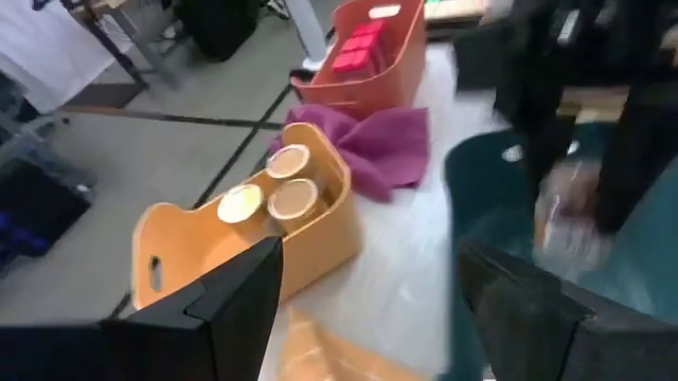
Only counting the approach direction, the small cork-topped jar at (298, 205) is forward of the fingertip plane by 25.9 centimeters.
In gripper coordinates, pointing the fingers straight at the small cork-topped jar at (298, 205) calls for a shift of 5.9 centimeters left and 8.8 centimeters down.
